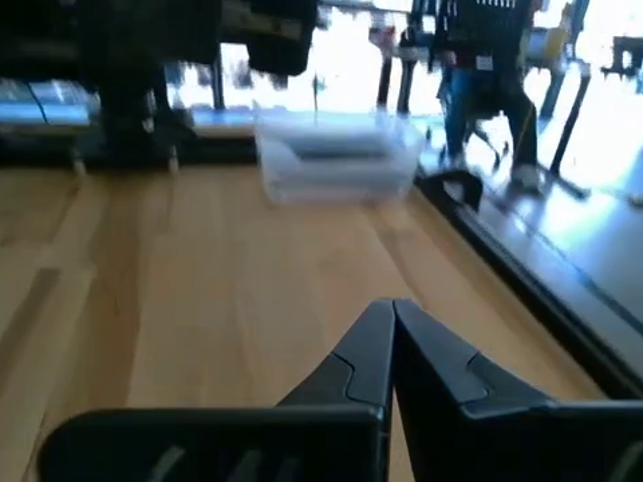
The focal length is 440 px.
estimated depth of the spot at 105,252 - 41.0 cm.
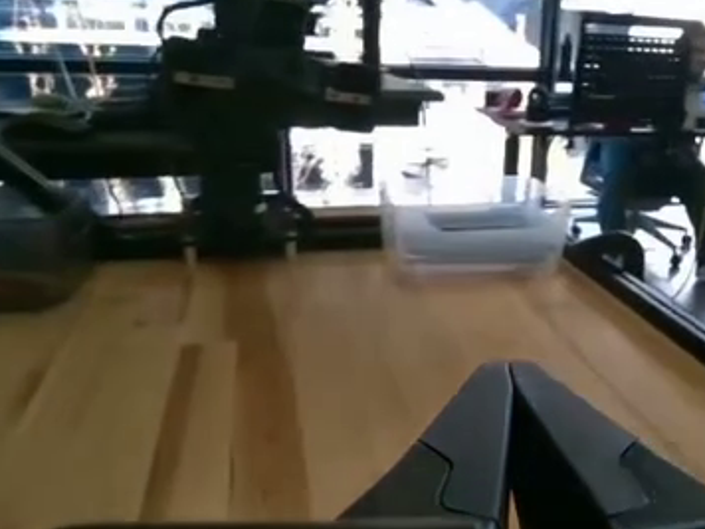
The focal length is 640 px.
estimated depth of the spot at 272,377 - 48.8 cm.
